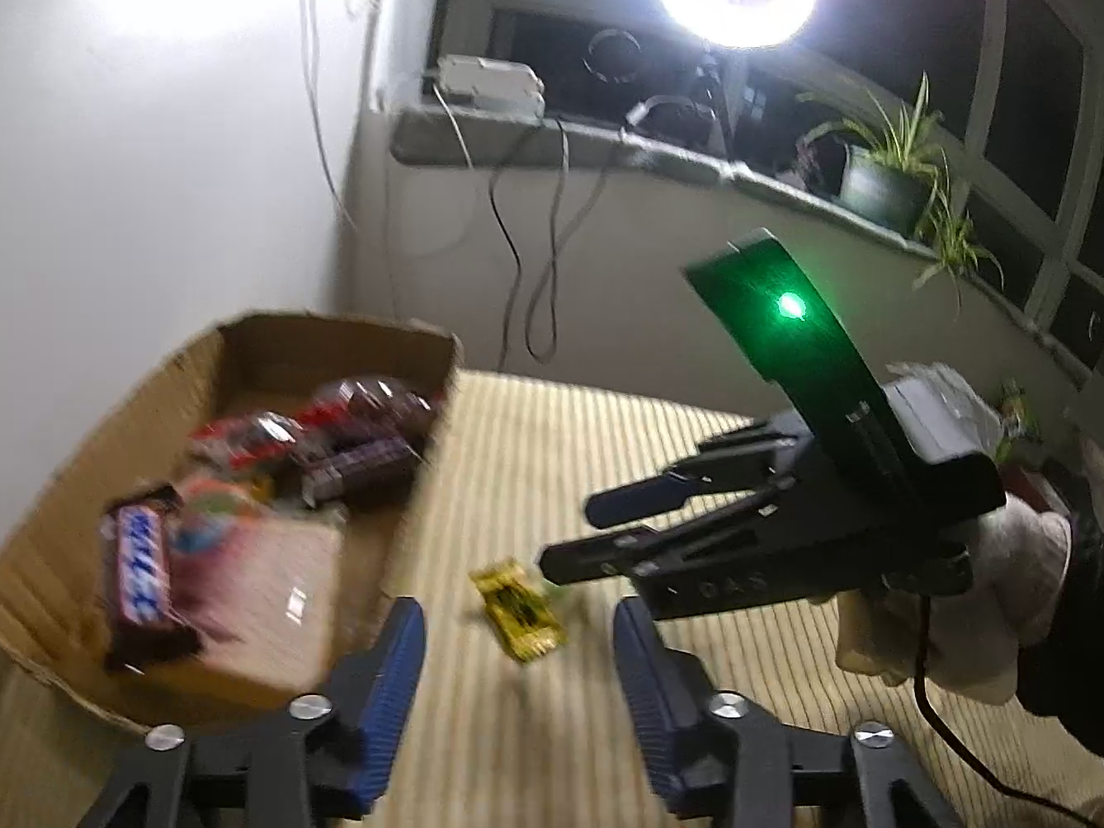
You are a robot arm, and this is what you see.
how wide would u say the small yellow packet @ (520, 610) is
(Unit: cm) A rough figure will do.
3 centimeters
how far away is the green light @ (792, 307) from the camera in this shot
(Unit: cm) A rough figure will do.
11 centimeters
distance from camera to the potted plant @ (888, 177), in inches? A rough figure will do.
20 inches
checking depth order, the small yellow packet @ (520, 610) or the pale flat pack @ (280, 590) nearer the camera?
the pale flat pack
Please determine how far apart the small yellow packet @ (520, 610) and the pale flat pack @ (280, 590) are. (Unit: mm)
108 millimeters
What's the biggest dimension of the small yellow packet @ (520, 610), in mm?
51 millimeters
